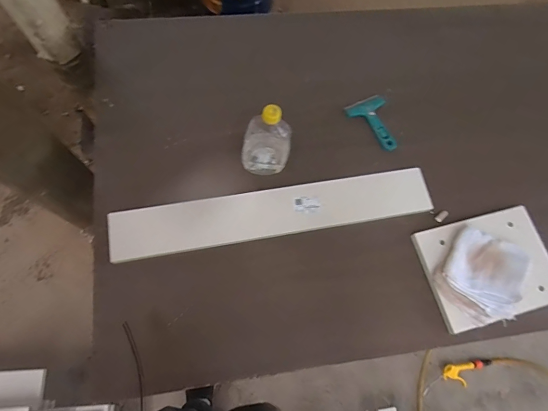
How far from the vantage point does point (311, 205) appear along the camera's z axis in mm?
747

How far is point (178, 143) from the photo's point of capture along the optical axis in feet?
2.547

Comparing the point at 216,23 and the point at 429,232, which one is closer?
the point at 429,232

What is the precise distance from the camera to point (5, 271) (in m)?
1.211

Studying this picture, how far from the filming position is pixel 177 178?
757mm

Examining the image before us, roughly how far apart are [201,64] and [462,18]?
676 mm

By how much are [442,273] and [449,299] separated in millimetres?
52

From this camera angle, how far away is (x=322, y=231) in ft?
2.386

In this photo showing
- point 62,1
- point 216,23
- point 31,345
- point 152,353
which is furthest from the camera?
point 62,1

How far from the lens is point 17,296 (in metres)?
1.189

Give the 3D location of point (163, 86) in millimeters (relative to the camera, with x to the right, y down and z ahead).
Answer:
(-248, -266, 800)

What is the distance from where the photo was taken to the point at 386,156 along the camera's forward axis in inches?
32.13

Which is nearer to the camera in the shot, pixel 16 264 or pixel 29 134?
pixel 29 134

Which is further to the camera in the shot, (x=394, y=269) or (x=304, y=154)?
(x=304, y=154)

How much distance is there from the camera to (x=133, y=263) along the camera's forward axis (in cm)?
67.8

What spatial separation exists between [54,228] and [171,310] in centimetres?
87.1

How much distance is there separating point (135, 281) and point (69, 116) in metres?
1.042

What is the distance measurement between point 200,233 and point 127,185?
0.191 m

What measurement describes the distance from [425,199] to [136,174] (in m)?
0.616

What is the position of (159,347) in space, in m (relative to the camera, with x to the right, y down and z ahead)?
(-0.210, 0.260, 0.640)

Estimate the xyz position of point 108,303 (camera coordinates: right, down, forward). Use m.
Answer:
(-0.308, 0.183, 0.654)

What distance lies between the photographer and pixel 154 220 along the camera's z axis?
2.289 ft

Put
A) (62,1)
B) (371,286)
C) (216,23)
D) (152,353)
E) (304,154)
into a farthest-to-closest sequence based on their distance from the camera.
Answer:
(62,1), (216,23), (304,154), (371,286), (152,353)
